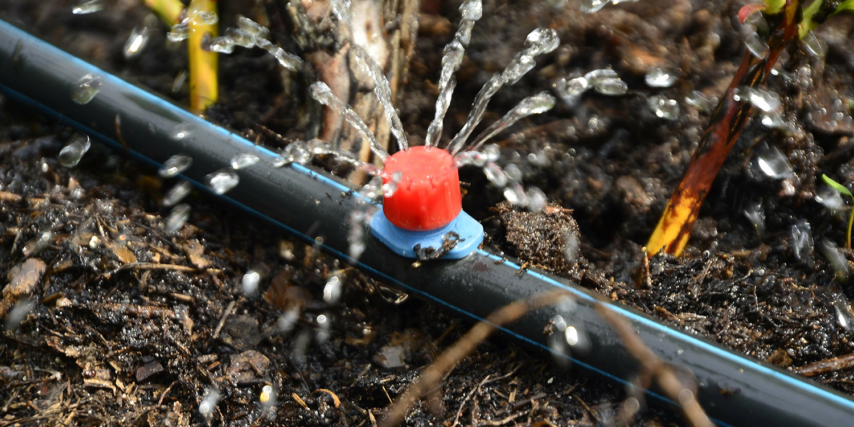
will need to grip the red plastic cap near column 422, row 189, how wide is it
(Unit: centimetres) Just the number.
1.8
real length of the blue washer near column 428, row 237? (Unit: centimetres) Just the number.
2.4
